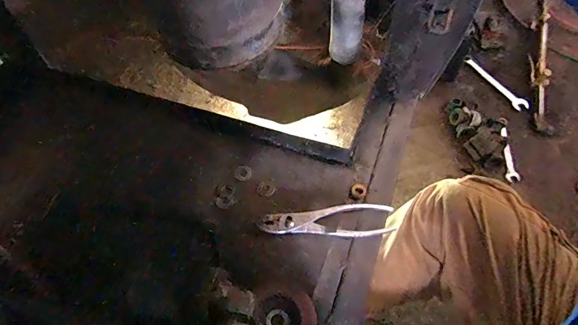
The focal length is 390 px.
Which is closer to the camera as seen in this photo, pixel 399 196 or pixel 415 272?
pixel 415 272

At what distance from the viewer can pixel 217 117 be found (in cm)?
61.8

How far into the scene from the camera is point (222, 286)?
18.78 inches

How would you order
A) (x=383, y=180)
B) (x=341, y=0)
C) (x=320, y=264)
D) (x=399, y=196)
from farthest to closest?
(x=399, y=196), (x=341, y=0), (x=383, y=180), (x=320, y=264)

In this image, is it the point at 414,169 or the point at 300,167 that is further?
the point at 414,169

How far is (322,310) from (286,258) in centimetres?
8.1

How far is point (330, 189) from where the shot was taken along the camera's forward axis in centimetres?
58.0

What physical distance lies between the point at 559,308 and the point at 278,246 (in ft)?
1.28

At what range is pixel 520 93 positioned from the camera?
105.8cm

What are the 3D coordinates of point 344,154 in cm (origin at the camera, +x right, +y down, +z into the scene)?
(8.5, -1.2, 60.2)

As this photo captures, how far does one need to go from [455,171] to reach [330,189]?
1.775 ft

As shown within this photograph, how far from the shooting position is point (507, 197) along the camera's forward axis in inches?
24.15

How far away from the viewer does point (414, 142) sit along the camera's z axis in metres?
1.01

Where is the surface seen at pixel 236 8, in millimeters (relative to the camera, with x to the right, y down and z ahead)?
(-78, -231, 588)

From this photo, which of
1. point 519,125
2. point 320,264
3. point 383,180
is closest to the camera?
point 320,264

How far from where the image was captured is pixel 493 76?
3.558 ft

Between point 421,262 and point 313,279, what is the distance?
24.1 centimetres

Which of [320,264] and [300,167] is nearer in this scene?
[320,264]

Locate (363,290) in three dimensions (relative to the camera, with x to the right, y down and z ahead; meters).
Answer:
(0.096, 0.166, 0.508)

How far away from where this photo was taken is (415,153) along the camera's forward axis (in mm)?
996

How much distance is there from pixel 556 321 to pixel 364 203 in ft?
0.98

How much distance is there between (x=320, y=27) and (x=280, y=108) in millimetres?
173

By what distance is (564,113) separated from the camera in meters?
1.00
